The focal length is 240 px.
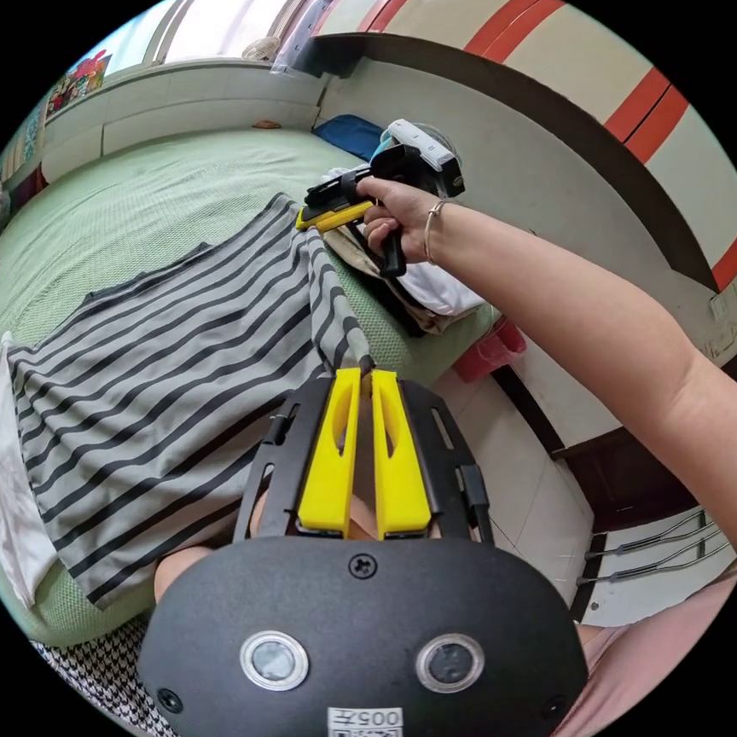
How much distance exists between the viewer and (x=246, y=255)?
1.447ft

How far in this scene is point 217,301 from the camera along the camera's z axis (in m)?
0.371

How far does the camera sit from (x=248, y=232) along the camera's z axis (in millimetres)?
468

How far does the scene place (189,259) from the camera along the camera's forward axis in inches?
15.31

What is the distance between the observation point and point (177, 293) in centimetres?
35.1

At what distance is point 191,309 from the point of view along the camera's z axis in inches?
13.59
